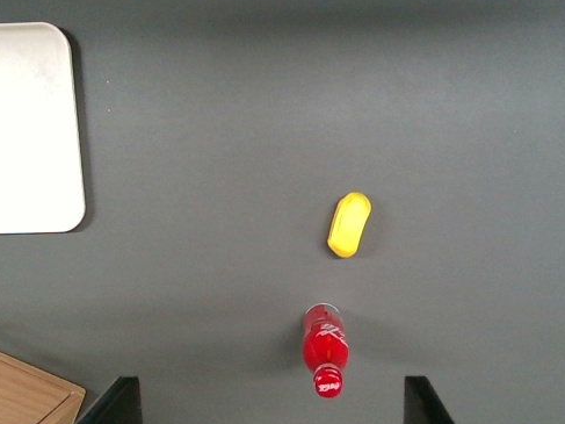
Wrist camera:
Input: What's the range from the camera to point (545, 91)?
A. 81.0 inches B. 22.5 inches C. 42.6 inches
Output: B. 22.5 inches
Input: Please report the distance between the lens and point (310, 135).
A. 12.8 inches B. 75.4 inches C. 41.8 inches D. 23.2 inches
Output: D. 23.2 inches
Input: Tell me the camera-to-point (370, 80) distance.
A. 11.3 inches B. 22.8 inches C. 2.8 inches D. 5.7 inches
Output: B. 22.8 inches
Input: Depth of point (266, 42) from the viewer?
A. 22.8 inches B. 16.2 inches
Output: A. 22.8 inches
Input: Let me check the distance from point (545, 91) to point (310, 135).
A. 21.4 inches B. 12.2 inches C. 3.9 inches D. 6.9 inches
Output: B. 12.2 inches
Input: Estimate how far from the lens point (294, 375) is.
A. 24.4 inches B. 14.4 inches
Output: A. 24.4 inches
